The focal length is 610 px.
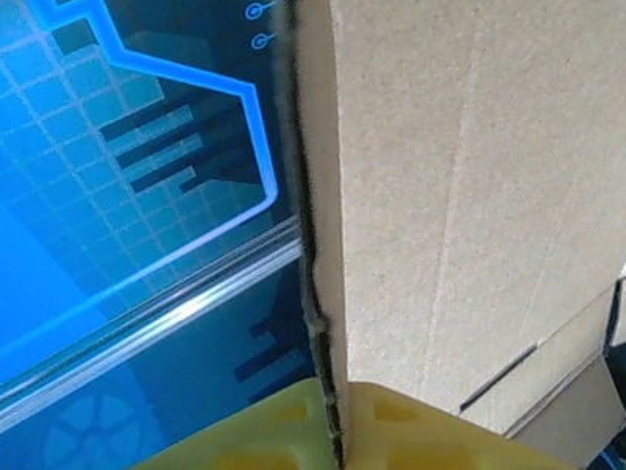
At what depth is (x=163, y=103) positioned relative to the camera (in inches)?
22.70

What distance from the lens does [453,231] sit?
0.12 m

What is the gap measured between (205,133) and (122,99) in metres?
0.11

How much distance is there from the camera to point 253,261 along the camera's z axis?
2.735ft

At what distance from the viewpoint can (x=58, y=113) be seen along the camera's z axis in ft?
1.72

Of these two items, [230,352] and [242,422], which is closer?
[242,422]

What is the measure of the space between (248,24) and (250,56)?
40mm

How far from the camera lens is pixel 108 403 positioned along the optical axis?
0.78 metres

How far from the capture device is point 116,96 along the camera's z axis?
21.34 inches

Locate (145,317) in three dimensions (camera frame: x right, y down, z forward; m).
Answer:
(-0.214, 0.105, 0.803)

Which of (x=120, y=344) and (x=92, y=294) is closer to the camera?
(x=92, y=294)

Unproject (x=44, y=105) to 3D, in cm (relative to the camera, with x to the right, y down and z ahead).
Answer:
(-22.4, -10.9, 51.0)

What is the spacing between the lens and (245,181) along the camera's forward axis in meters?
0.74

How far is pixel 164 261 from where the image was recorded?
772mm

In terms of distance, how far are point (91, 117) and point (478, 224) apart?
0.49 metres

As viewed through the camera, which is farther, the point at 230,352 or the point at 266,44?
the point at 230,352

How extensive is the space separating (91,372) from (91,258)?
0.593ft

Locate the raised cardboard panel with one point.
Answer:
(506, 89)
